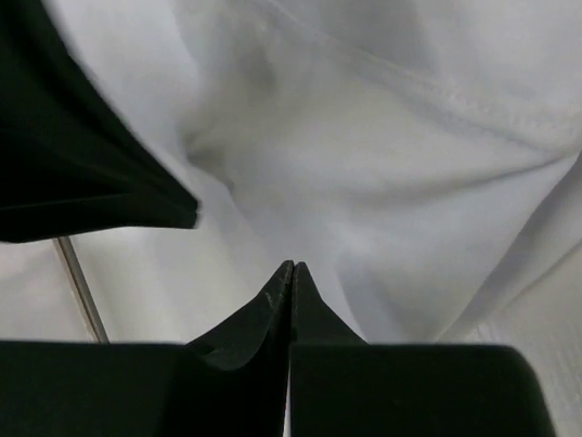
[request] Taking point 7,63 as the closer one, how much farther is point 85,87? No need to be exact. Reply in plain English.
[reply] About 3 cm.
[request] Taking point 351,91 as the closer one, how much farther is point 142,108? No need to be exact. Reply in plain English.
[reply] About 9 cm.
[request] Taking point 569,124 as the closer one, how much farther is point 418,81? No need to be exact. Reply in plain English.
[reply] About 3 cm.
[request] I'm wondering how far point 418,81 is from point 569,124. No need to be exact. Reply in plain English.
[reply] Just about 5 cm.
[request] Can you measure point 7,63 to point 351,91? No need to be exact. Reply in plain English.
[reply] It's about 11 cm.
[request] Distance from camera to point 8,71: does it exceed 30 cm? Answer yes or no.
[reply] No.
